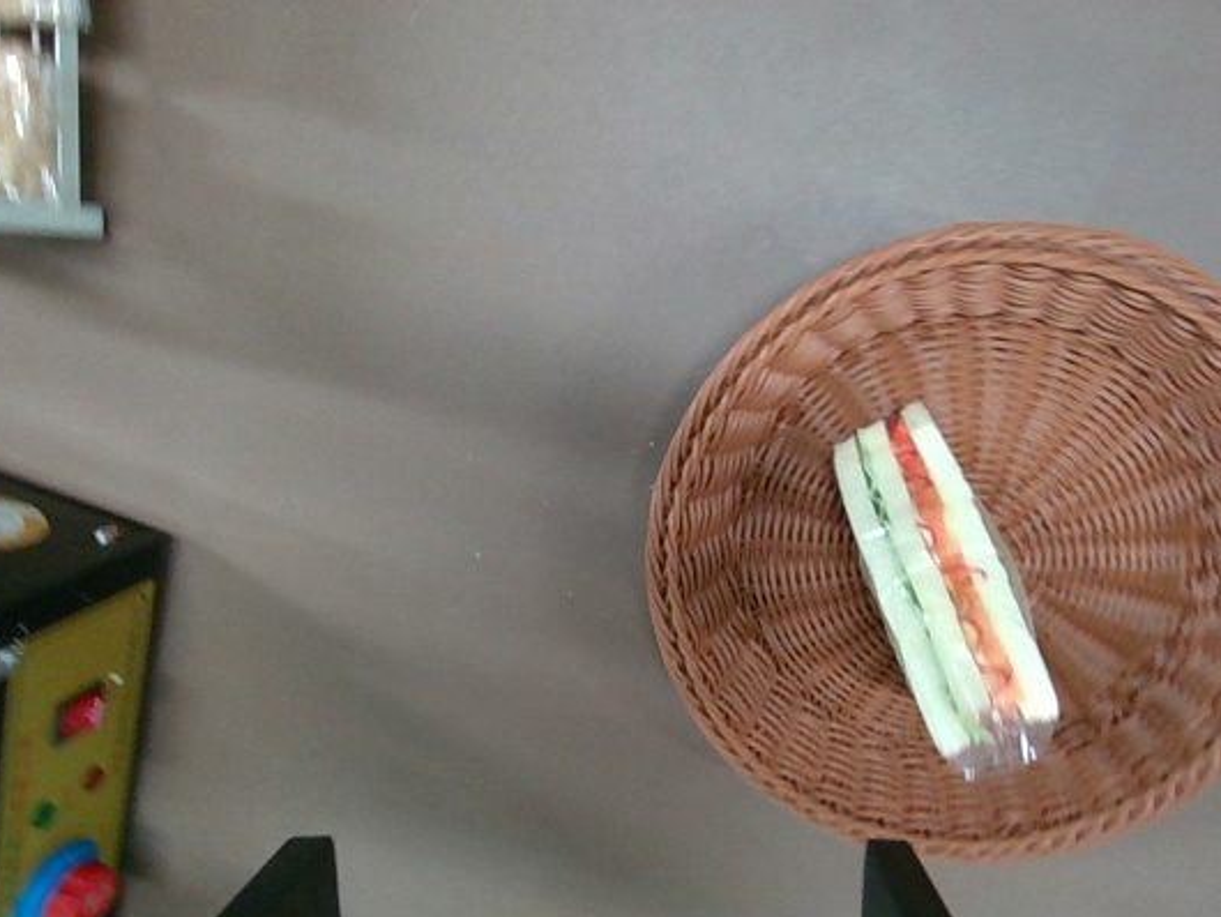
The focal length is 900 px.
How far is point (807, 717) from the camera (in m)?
0.461
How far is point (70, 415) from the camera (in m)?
0.484
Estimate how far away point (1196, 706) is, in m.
0.412
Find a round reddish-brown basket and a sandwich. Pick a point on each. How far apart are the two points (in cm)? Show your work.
Round reddish-brown basket: at (1219, 461), depth: about 39.6 cm
Sandwich: at (943, 588), depth: about 35.9 cm
Difference across the image: about 14.6 cm
Depth difference = 39.6 - 35.9 = 3.7 cm
Distance = sqrt(difference across the image^2 + depth difference^2) = sqrt(14.6^2 + 3.7^2) = 15.1 cm
